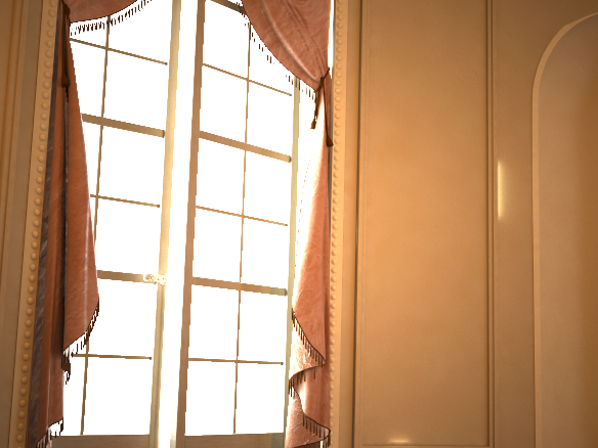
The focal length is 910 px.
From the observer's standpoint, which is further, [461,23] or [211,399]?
[461,23]

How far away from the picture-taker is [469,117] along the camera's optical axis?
4325 mm

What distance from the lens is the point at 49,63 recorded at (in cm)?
328

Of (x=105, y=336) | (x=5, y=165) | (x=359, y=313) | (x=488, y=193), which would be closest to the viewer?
(x=5, y=165)

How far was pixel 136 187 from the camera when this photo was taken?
375 centimetres

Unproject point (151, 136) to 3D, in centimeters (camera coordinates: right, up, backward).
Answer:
(-62, 37, -382)

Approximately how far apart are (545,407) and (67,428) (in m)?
2.34

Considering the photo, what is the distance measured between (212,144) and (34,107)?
2.86 ft

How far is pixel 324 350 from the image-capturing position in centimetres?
380

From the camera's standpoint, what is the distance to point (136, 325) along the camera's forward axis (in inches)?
145

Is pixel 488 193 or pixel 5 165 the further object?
pixel 488 193

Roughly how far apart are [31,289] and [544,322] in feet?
8.48

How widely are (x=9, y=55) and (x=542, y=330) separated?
282 cm

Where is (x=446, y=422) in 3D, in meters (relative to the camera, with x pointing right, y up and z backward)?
(0.66, -0.89, -4.05)

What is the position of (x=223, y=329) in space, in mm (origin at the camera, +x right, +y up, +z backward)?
(-318, -448, -3834)

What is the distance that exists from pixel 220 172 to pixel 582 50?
211 centimetres

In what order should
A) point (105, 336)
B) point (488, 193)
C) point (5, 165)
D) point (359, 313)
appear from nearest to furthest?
1. point (5, 165)
2. point (105, 336)
3. point (359, 313)
4. point (488, 193)

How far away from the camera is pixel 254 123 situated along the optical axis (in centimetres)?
409

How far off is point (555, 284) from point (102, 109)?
2.44m

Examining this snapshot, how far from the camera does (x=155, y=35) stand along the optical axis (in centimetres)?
389

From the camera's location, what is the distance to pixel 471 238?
4.22 m

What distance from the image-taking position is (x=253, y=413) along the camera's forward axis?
12.8 ft

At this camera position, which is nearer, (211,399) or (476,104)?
(211,399)
